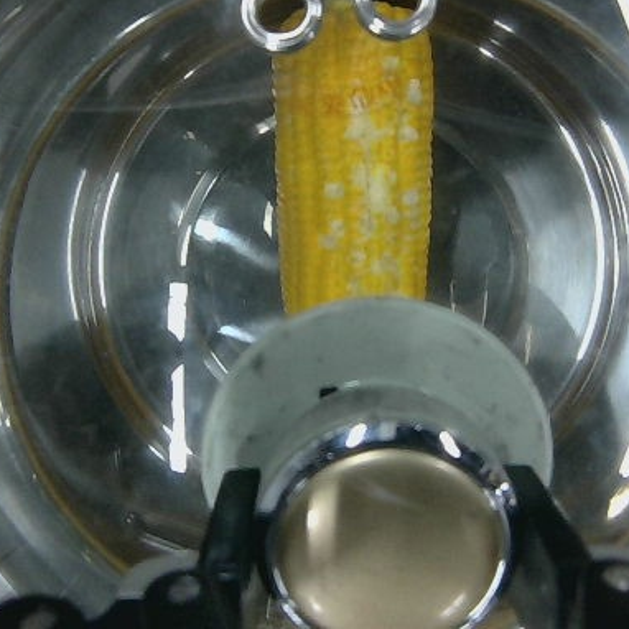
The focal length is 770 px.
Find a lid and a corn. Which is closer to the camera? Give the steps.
Lid: at (66, 257), depth ~ 25.1 cm
Corn: at (353, 93), depth ~ 22.8 cm
Compare the depths: 22.8 < 25.1
Closer: corn
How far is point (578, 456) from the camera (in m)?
0.26
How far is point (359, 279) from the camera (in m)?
0.24
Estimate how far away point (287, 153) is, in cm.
24.4
